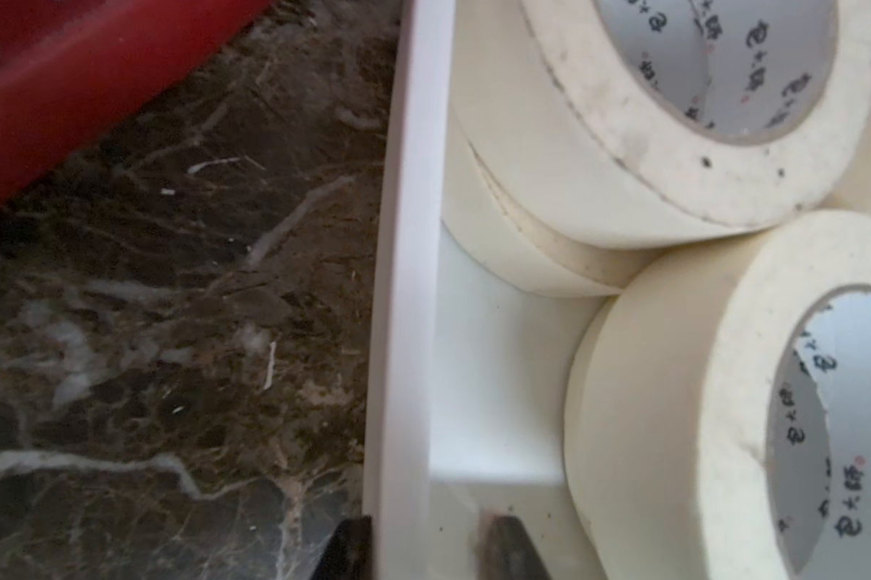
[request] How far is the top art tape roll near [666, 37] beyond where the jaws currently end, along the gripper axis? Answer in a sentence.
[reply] Along the gripper's pointing direction, the top art tape roll near [666, 37] lies ahead of the fingertips by 4.9 in.
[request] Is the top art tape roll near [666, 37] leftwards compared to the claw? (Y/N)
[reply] N.
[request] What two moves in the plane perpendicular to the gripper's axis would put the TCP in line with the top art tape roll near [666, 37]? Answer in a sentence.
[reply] To center the top art tape roll near [666, 37] on the tool axis, the gripper moves 3.3 in right and 3.1 in up.
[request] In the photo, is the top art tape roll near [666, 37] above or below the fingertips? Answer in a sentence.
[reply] The top art tape roll near [666, 37] appears above the fingertips in the photo.
